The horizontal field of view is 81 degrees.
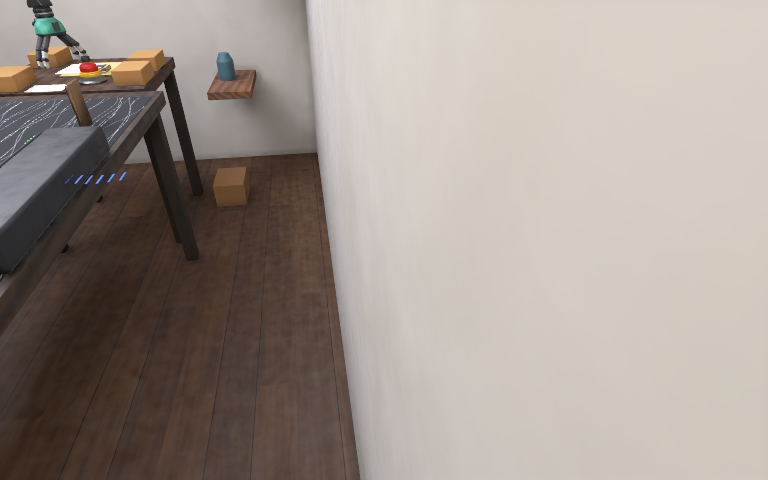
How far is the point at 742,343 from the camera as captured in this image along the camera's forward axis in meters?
0.065

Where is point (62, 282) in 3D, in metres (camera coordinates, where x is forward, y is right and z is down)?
(1.914, -1.379, 0.182)

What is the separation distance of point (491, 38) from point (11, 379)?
194.5 cm

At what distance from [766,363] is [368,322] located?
1.851 feet

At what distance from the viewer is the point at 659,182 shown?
7.8 cm

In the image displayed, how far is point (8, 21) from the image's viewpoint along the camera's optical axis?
2358 mm

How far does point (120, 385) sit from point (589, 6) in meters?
1.751

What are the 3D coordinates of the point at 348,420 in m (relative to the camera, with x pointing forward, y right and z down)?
(1.386, -0.110, 0.561)

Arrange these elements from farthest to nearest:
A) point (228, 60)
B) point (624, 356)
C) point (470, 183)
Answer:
1. point (228, 60)
2. point (470, 183)
3. point (624, 356)

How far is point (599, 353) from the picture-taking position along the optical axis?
100 mm

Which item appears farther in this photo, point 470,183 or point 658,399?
point 470,183

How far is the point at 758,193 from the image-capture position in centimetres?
6.1

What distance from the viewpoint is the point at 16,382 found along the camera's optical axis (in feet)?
4.888

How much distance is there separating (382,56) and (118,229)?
2350mm

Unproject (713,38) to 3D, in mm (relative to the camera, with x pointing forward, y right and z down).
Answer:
(65, 48, -30)

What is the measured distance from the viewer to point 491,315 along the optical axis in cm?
16.2

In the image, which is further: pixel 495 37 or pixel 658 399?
pixel 495 37

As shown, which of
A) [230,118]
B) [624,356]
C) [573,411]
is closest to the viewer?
[624,356]

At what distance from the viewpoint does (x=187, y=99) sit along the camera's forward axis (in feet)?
8.956

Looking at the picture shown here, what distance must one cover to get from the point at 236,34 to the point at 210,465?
7.476 feet

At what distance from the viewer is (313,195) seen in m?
2.568

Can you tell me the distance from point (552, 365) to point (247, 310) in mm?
1782

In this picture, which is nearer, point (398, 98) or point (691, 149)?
point (691, 149)
